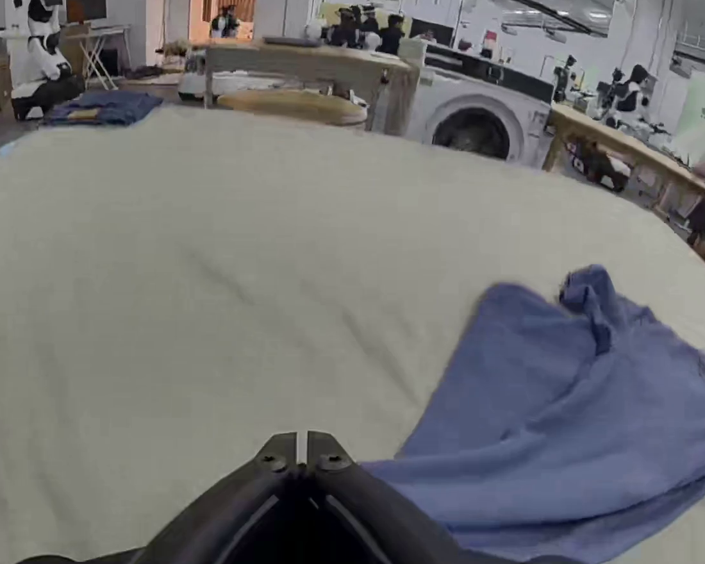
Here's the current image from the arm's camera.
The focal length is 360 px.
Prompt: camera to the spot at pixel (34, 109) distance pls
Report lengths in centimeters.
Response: I'd estimate 212.0 cm.

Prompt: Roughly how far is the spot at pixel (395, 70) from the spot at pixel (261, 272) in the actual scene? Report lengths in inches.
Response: Somewhere around 47.7 in.

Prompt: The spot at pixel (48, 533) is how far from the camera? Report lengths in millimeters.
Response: Roughly 126 mm from the viewpoint.

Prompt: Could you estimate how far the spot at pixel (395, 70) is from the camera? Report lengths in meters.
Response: Approximately 1.239 m.

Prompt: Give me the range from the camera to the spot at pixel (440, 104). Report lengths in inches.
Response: It's about 50.8 in away.

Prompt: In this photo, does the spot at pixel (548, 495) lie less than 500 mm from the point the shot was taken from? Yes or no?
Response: yes

